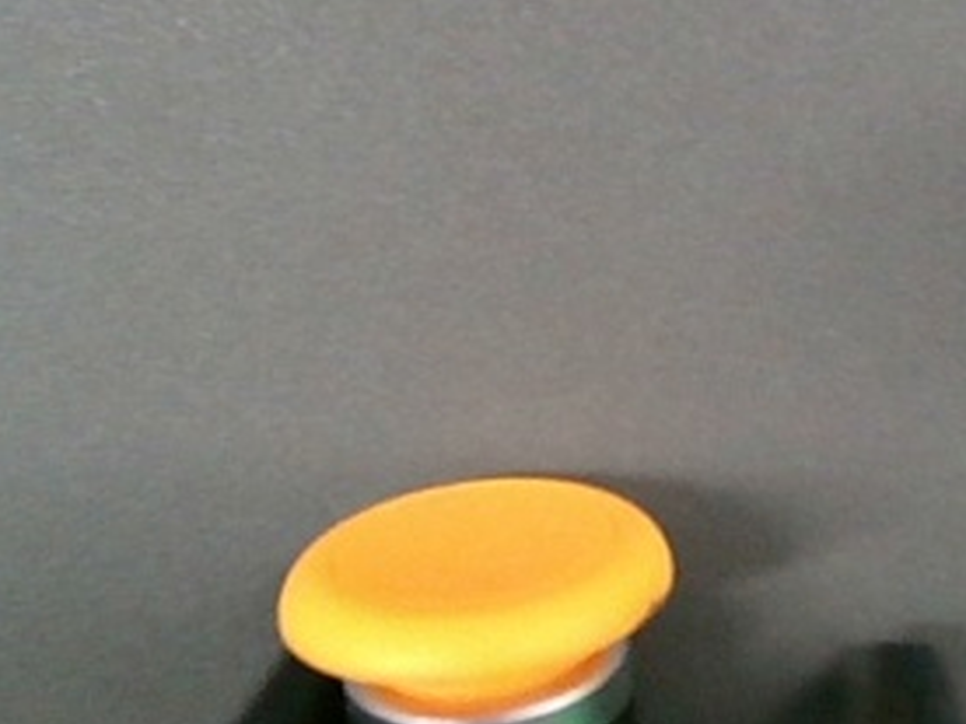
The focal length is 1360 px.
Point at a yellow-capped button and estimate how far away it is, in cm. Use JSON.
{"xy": [467, 599], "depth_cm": 12.6}
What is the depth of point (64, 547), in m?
0.160
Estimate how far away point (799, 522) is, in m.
0.157
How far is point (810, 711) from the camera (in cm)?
16.0
